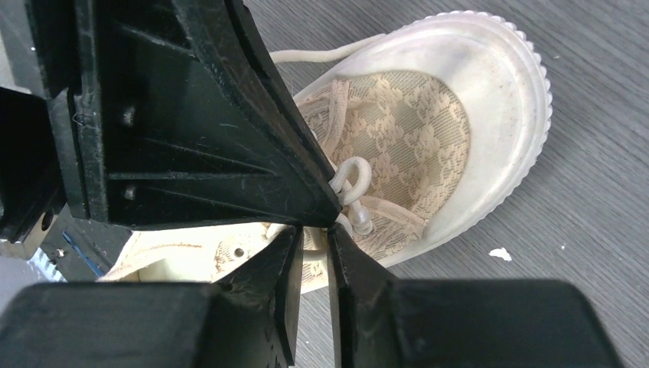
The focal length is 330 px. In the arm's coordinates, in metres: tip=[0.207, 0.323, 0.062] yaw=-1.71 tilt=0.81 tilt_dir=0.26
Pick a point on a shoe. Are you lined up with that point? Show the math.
Shoe: at (426, 111)
Going straight down, the gripper lands at: (346, 207)
Error right in the image: about 0.047 m
Error up in the image: about 0.050 m
Image right, in the arm's axes = (cos(yaw), sin(yaw)) = (cos(-1.71), sin(-1.71)) = (-0.139, -0.990)
Image up, in the arm's axes = (-sin(yaw), cos(yaw)) = (0.990, -0.139)
Move = error right * image right + error up * image up = 0.047 * (-0.139, -0.990) + 0.050 * (0.990, -0.139) = (0.043, -0.053) m
Target = tip + move = (0.207, 0.323) + (0.043, -0.053) = (0.250, 0.270) m
Distance to move = sqrt(0.043^2 + (-0.053)^2) = 0.068 m
Lined up (within 0.02 m)? 0.068 >= 0.02, so no
